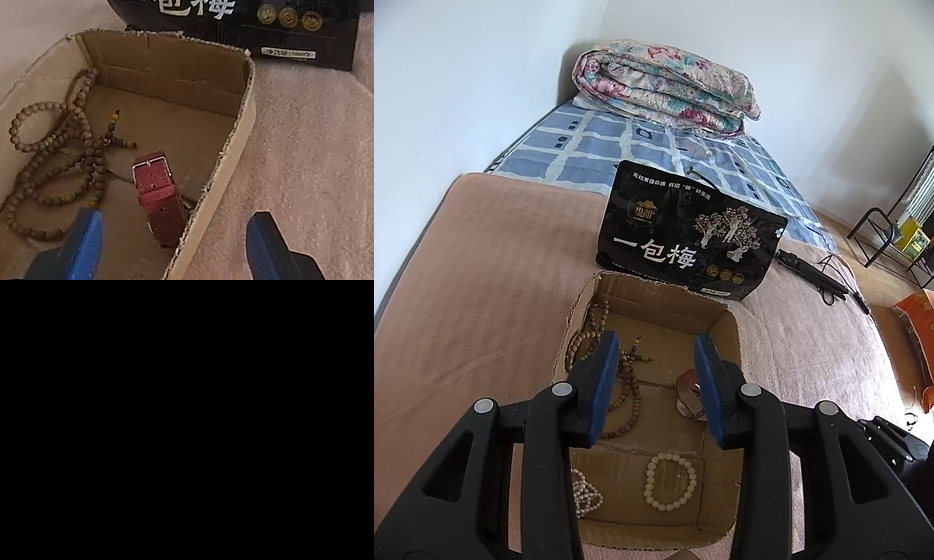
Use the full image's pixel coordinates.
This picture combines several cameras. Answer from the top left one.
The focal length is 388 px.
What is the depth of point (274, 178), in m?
0.259
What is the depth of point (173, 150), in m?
0.289
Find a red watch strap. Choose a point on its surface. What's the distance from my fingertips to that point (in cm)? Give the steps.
Where the fingertips would meet: at (172, 222), depth: about 12.9 cm
Red watch strap: at (161, 197), depth: about 20.3 cm
Forward = object depth - fingertip depth = 20.3 - 12.9 = 7.4 cm
Right of the fingertips: about -0.5 cm
Down from the fingertips: about 0.7 cm
Straight-line distance = sqrt(forward^2 + right^2 + down^2) = sqrt(7.4^2 + (-0.5)^2 + 0.7^2) = 7.4 cm
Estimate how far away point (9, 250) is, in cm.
25.9
